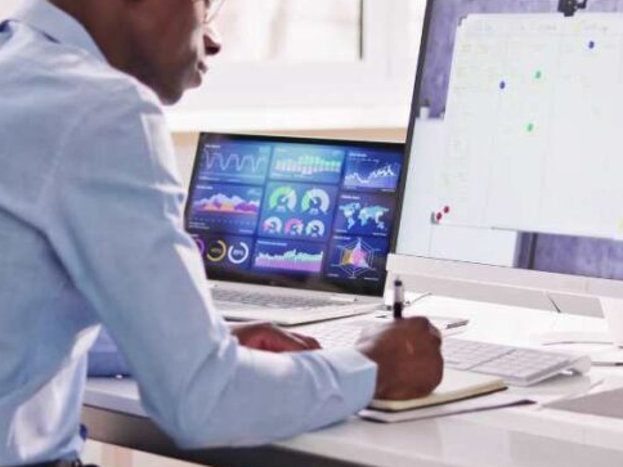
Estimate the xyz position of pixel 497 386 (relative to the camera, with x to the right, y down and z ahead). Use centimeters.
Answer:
(21, 17, 201)

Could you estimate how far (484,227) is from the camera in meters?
2.38

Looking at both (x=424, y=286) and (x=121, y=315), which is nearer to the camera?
(x=121, y=315)

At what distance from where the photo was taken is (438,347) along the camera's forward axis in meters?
1.95

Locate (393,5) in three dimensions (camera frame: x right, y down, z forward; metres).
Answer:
(0.23, -0.64, 5.06)

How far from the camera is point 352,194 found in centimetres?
259

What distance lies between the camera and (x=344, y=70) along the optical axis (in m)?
5.01

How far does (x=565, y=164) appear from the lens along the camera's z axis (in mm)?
2290

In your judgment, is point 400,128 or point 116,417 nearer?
point 116,417

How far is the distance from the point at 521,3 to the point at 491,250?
0.33m

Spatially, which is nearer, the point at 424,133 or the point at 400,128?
the point at 424,133

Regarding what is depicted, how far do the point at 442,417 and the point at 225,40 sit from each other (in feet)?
10.2

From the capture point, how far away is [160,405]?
1698 mm

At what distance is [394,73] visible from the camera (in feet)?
16.7

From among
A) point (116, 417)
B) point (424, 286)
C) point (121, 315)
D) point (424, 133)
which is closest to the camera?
point (121, 315)

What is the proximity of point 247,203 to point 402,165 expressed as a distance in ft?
0.96

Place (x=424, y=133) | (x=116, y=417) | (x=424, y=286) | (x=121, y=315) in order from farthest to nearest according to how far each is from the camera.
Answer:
(x=424, y=286), (x=424, y=133), (x=116, y=417), (x=121, y=315)

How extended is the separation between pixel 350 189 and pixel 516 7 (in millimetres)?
385

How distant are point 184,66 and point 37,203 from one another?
35cm

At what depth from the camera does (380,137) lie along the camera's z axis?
434cm

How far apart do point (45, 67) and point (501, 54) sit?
0.78m

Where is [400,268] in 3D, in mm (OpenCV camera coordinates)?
(122, 47, 2474)

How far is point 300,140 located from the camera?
8.71ft
